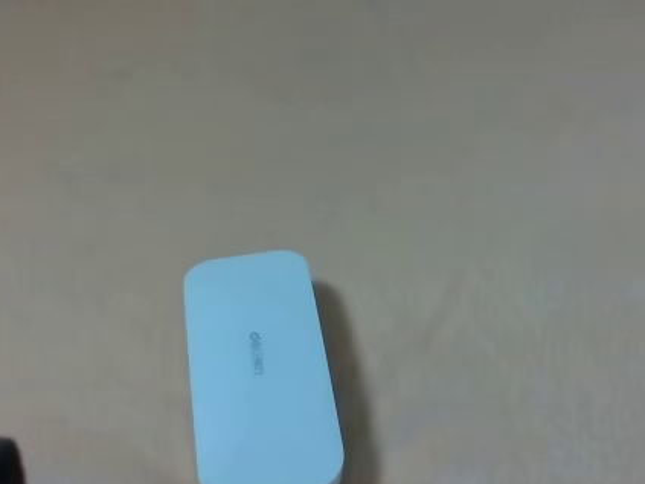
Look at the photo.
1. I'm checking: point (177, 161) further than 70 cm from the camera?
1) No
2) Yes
1
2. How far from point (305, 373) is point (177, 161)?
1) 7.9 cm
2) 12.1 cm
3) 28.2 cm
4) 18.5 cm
4
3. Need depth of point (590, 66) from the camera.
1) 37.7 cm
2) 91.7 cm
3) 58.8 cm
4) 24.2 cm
3
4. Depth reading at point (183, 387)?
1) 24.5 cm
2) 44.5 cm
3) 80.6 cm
2
